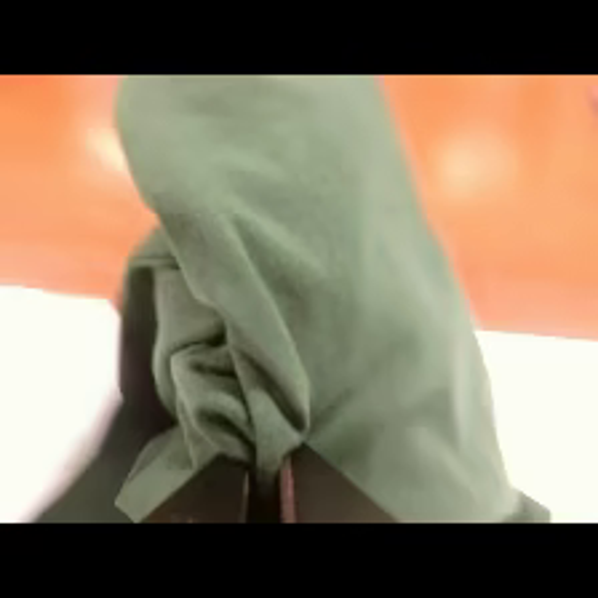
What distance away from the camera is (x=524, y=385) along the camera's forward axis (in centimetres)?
56.6

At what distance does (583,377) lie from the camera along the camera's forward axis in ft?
1.85

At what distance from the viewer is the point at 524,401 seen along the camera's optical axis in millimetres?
560

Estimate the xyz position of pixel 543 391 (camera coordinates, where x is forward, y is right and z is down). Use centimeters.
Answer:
(56.3, 26.1, 5.4)

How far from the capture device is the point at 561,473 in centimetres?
52.8

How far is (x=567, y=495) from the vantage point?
519 mm

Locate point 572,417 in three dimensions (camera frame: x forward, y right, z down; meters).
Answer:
(0.548, 0.279, 0.076)

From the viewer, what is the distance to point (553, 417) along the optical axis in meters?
0.55

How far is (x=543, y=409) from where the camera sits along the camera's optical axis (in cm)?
55.6

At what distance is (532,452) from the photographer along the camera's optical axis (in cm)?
53.6

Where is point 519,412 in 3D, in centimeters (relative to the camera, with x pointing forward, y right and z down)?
(55.4, 23.5, 7.3)

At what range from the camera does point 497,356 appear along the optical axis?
580 millimetres
